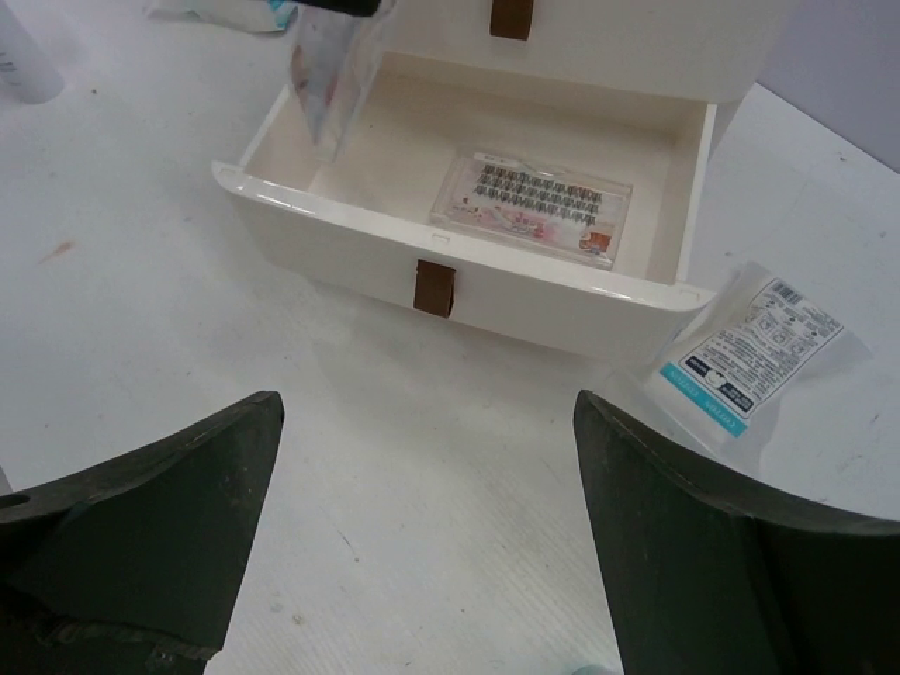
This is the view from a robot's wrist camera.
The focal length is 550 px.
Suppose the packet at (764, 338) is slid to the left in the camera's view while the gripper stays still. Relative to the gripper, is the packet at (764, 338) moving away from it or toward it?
toward it
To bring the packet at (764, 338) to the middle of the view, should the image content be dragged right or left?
left
